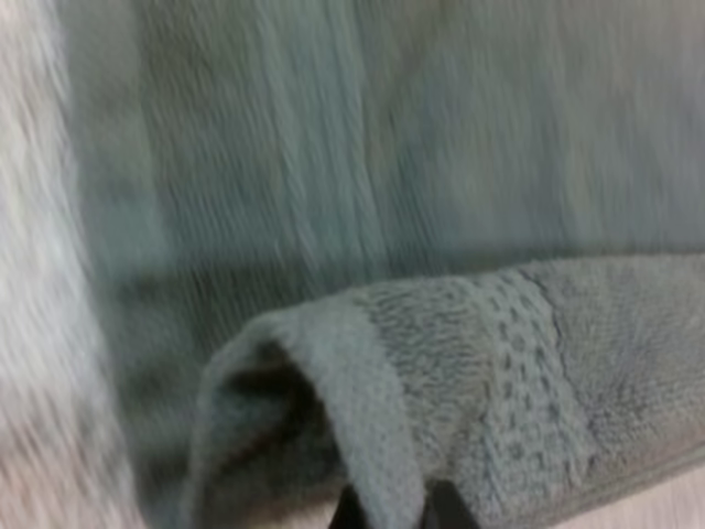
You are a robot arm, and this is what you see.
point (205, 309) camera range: 5 in
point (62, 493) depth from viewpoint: 6 in
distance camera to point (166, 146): 7 in
